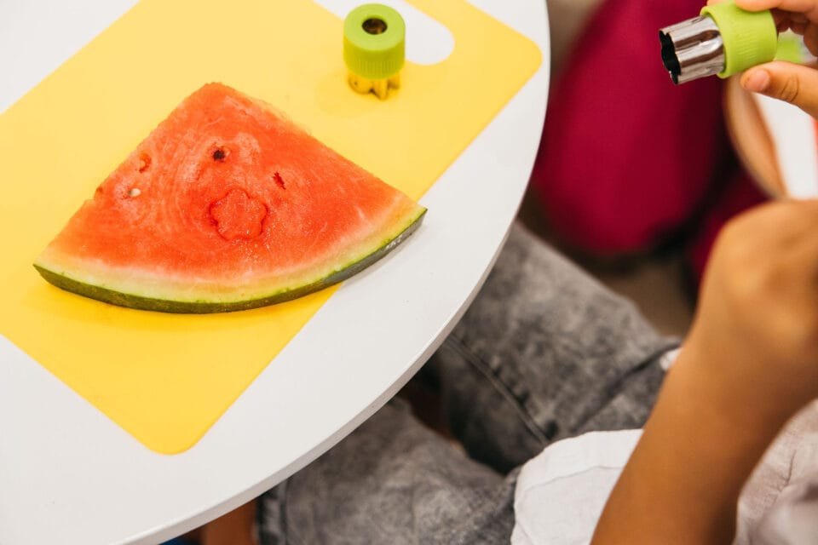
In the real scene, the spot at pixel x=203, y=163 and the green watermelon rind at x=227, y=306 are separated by 0.084 m, point to point.
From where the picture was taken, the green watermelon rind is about 0.556 m away.
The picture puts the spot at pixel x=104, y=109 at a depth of 0.608 m.
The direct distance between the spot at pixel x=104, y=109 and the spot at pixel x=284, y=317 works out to 0.160 m.
